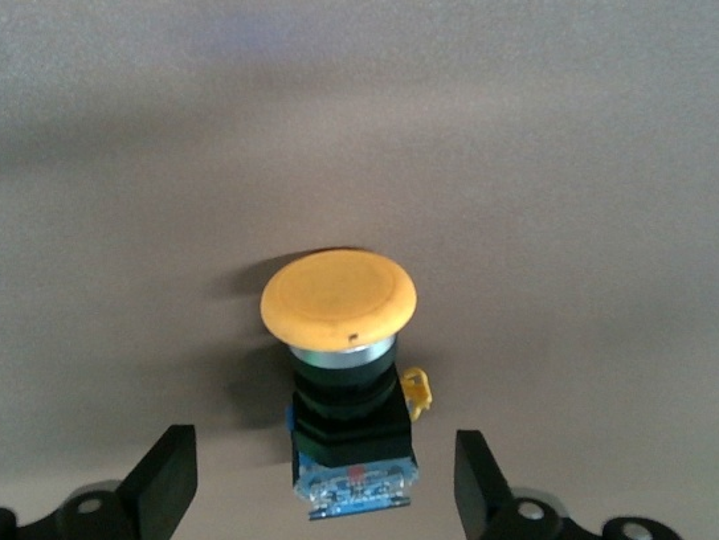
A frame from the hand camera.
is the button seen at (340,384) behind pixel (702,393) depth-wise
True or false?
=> false
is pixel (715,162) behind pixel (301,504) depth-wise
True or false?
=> false
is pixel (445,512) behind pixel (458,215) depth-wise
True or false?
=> true
